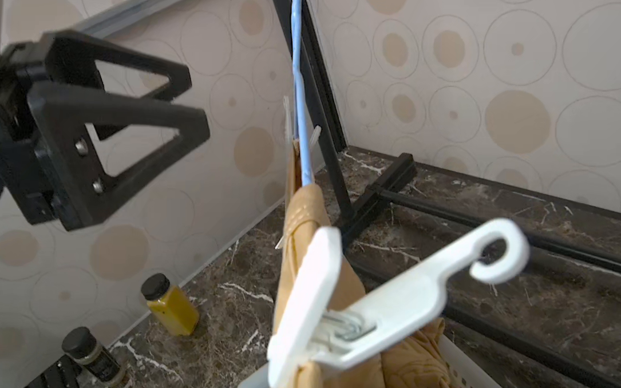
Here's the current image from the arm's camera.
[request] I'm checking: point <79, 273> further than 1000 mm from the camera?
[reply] Nope.
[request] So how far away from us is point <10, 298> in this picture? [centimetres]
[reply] 61.9 cm.
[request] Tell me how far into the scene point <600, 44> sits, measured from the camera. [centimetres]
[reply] 50.4 cm.
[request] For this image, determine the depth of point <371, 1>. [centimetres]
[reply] 72.0 cm.
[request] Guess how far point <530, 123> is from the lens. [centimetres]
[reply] 62.3 cm.
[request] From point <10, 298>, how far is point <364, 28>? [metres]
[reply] 0.764 m.
